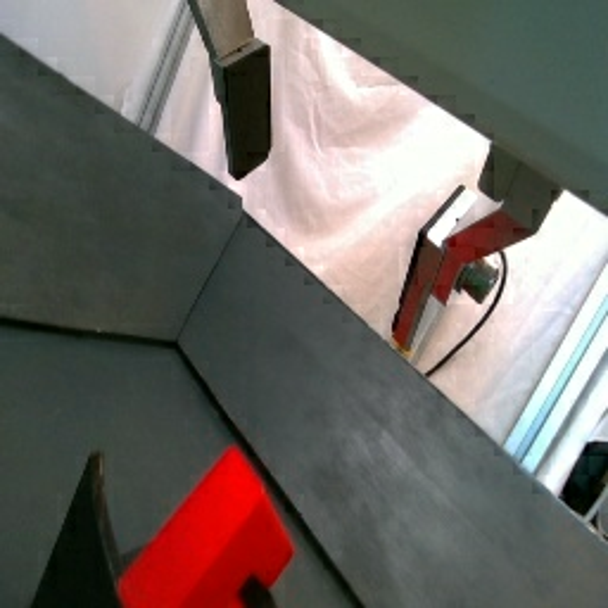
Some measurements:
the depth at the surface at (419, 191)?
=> approximately 22.8 inches
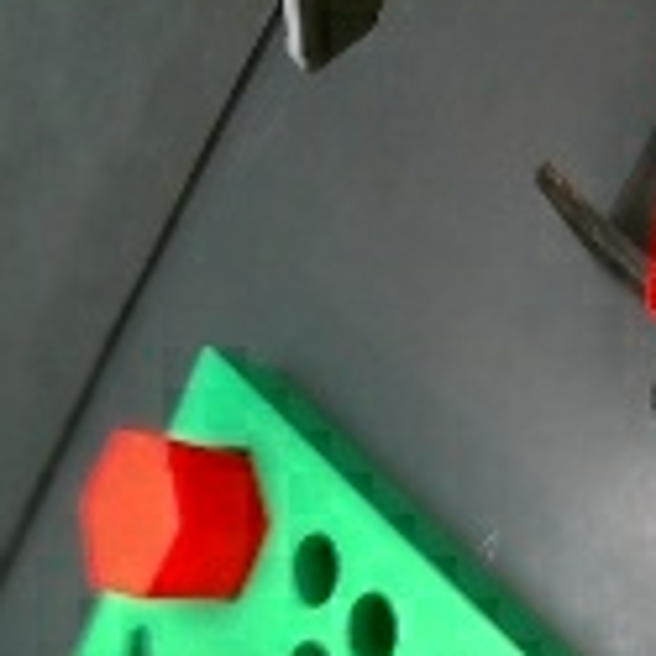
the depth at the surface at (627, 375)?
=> approximately 12.6 inches
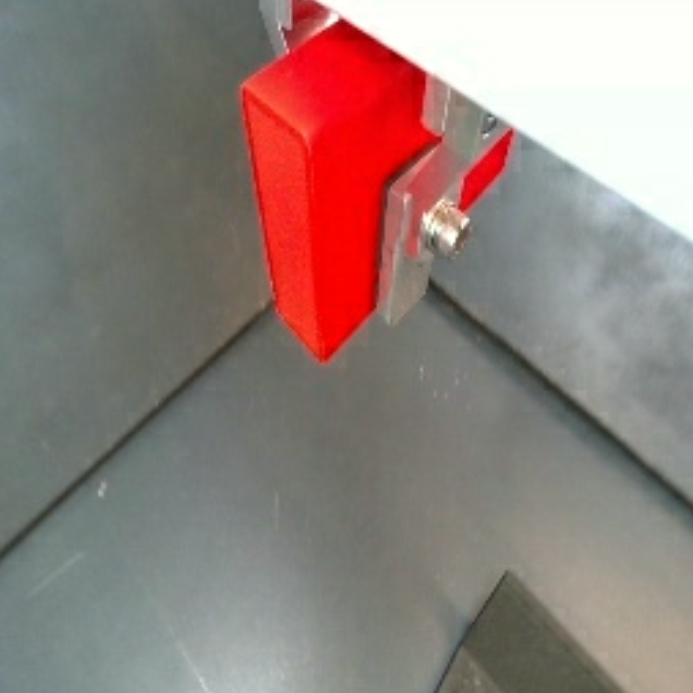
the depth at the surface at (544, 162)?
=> approximately 11.9 inches
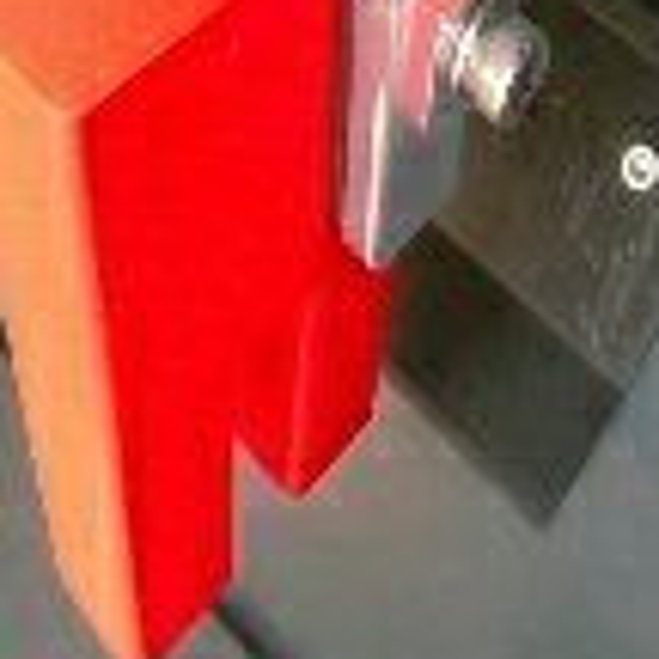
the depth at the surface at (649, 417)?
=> approximately 11.3 inches
